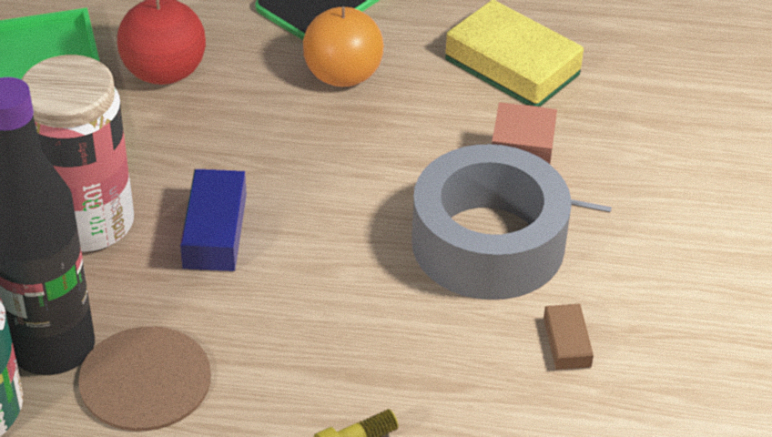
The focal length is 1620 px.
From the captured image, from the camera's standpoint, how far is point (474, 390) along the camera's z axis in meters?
1.118

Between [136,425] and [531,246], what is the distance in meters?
0.303

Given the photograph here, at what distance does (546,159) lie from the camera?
123.6 cm

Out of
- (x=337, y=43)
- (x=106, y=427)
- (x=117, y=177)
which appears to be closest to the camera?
(x=106, y=427)

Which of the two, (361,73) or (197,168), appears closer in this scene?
(197,168)

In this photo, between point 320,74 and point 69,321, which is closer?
point 69,321

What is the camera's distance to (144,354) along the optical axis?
1129 mm

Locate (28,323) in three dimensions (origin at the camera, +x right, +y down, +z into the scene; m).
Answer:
(-0.239, 0.070, 1.081)

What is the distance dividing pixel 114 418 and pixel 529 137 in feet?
1.253

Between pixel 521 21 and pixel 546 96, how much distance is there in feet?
0.246

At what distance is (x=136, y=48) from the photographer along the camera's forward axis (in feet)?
4.255

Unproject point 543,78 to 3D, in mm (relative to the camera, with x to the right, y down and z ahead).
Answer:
(128, -113, 1310)

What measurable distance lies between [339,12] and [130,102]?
18.6 cm

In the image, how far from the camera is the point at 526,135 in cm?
123.7

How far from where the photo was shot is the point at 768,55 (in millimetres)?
1384

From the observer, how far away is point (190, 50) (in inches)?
51.41

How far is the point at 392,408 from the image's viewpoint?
110.5 centimetres
